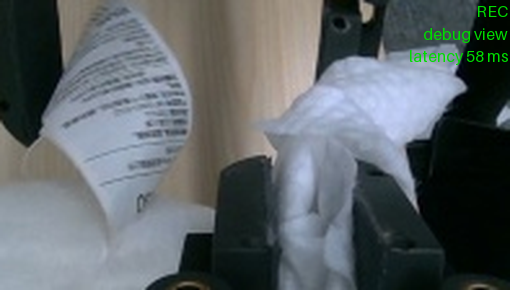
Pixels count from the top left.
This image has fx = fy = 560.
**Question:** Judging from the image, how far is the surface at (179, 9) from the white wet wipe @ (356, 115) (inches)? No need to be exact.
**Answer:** Roughly 7in.

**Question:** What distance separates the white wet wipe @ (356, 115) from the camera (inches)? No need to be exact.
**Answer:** 4in from the camera.

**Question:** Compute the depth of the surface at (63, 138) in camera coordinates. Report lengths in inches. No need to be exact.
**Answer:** I'd estimate 4in.

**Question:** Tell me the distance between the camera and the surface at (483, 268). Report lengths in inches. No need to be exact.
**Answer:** The depth is 14in.

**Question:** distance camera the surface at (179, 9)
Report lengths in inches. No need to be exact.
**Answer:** Somewhere near 10in.

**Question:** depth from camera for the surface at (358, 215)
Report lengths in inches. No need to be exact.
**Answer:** The camera is 3in from the surface at (358, 215).

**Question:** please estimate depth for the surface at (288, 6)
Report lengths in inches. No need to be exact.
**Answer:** I'd estimate 10in.

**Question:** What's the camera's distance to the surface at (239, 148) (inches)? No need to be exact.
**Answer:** It's about 9in away.

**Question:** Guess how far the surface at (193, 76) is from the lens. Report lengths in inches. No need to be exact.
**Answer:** Depth: 10in.

